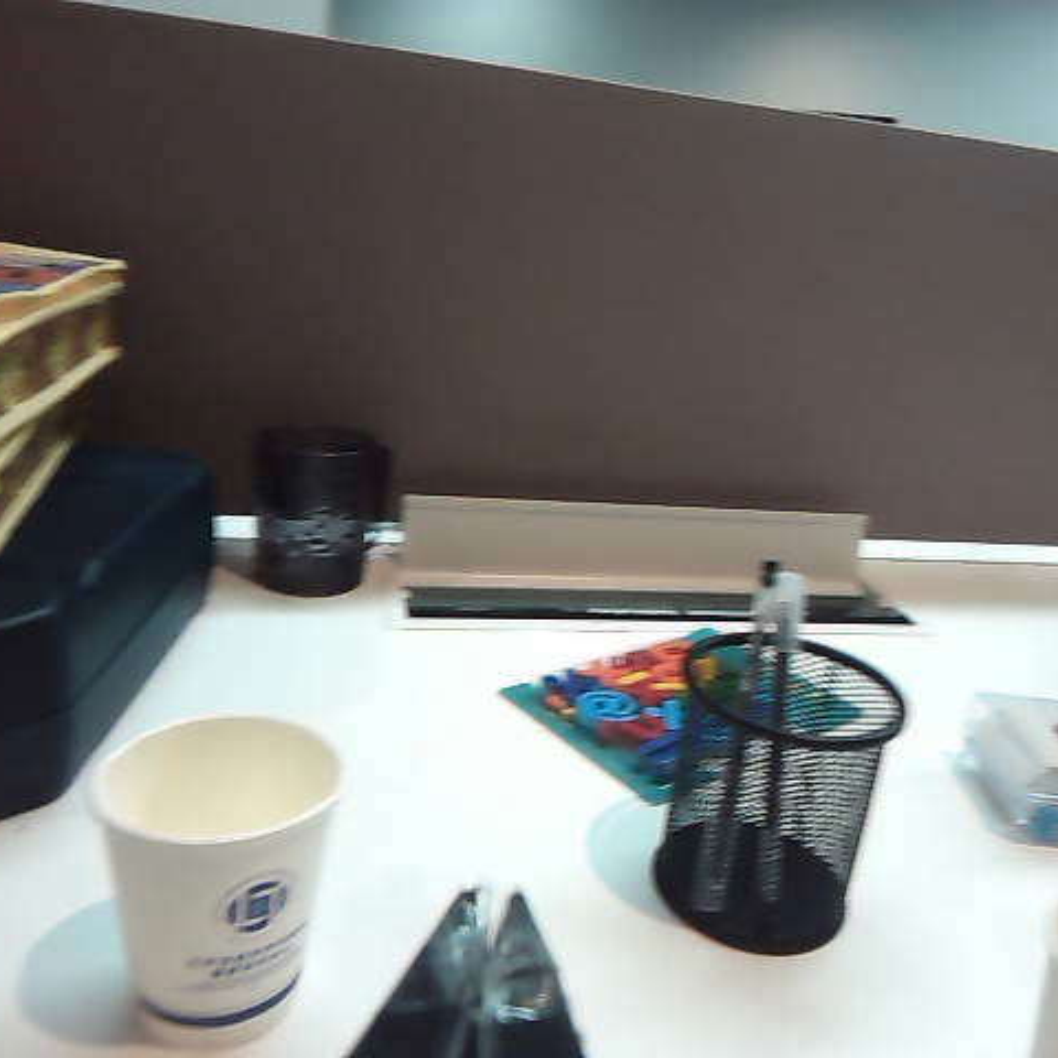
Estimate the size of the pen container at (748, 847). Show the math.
Real size ≈ 12.7 cm
Edge pixels: (753, 952), (801, 642)
Size in the image = √((801 − 753)² + (952 − 642)²) = 314 px
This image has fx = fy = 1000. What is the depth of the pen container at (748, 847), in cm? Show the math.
Depth = focal length × real size ÷ size in the image = 1000 × 12.7 ÷ 314 = 40.4 cm
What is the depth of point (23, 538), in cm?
46.7
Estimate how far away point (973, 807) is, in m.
0.514
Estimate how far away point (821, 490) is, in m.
0.824
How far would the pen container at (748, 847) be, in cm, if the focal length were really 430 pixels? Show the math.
Depth = focal length × real size ÷ size in the image = 430 × 12.7 ÷ 314 = 17.4 cm
